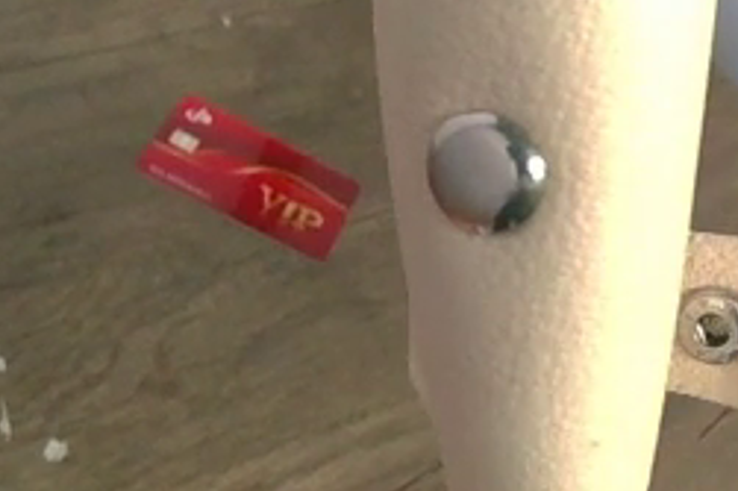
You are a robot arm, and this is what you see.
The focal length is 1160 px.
- Quick question, how long is the red VIP card located at [207, 151]?
- My estimate is 8.6 centimetres.
- how far away is the red VIP card located at [207, 151] from the camera in this shot
- The depth is 48.6 centimetres.
